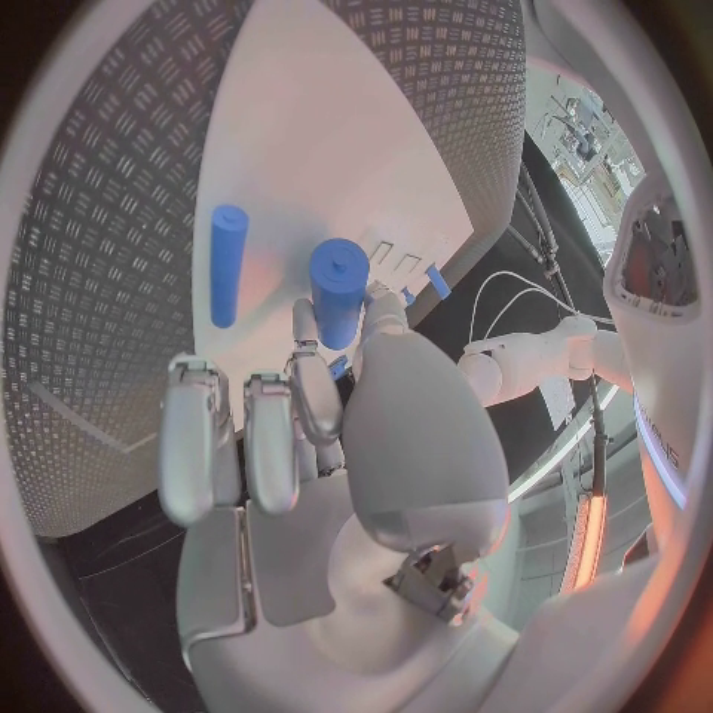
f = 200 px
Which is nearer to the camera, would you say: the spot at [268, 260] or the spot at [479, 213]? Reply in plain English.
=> The nearer one is the spot at [268, 260].
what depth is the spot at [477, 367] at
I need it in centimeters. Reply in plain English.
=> Depth: 32.6 cm.
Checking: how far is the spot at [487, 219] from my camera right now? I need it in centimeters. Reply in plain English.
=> The spot at [487, 219] sits about 29.3 cm away.
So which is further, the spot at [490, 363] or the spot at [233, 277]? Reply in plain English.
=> The spot at [490, 363] is deeper.
